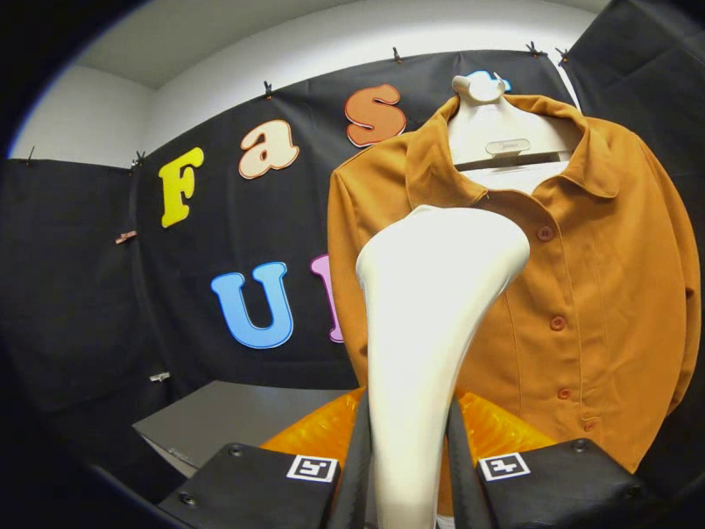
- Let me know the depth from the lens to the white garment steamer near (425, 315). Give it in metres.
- about 0.115 m
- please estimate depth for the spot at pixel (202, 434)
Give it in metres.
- about 0.392 m
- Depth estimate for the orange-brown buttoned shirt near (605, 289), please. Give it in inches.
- about 7.7 in
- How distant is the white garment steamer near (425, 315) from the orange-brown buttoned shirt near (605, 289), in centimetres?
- about 22.7 cm
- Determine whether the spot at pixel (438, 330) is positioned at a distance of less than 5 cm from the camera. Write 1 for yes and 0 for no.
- 0
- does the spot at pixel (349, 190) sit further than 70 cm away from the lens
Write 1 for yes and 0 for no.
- 0
